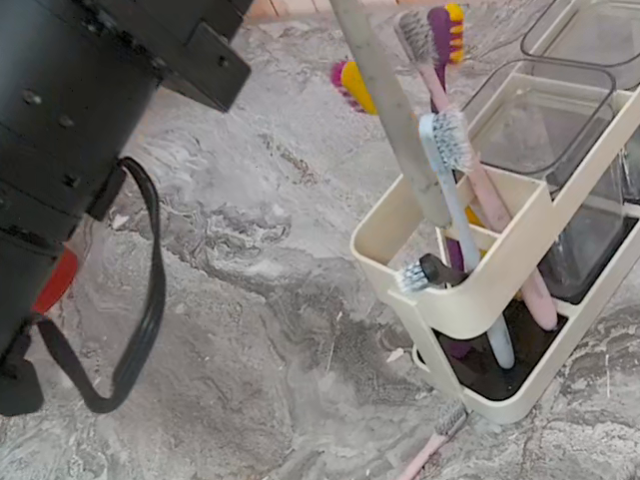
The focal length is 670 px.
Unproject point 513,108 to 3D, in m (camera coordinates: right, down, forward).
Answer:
(0.112, -0.068, 0.386)

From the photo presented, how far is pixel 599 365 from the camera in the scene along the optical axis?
365 millimetres

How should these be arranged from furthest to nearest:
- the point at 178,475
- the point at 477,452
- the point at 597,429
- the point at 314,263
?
the point at 314,263, the point at 178,475, the point at 477,452, the point at 597,429

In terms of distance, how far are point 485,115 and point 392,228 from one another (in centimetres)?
8.1

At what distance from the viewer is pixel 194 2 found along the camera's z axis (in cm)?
19.0

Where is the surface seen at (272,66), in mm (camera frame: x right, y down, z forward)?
(-47, -175, 800)

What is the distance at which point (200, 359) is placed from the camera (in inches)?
20.93

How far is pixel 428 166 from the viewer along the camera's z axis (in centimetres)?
31.1

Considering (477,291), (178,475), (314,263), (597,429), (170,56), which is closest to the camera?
(170,56)

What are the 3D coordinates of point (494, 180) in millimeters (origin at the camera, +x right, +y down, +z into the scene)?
(92, -28, 346)

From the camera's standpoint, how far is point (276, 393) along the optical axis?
47.1 centimetres

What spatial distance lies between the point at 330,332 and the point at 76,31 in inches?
12.67

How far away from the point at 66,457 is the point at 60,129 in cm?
40.2

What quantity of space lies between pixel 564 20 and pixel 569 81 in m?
0.049

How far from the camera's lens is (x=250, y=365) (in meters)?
0.501

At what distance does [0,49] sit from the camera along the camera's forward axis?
0.190 meters

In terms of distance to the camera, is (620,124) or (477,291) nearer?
(477,291)

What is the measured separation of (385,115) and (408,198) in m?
0.073

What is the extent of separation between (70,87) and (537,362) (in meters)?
0.276

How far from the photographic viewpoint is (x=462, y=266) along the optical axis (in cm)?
32.9

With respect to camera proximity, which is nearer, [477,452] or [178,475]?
[477,452]

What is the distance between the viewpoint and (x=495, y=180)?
13.64 inches

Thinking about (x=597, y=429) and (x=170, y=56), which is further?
(x=597, y=429)
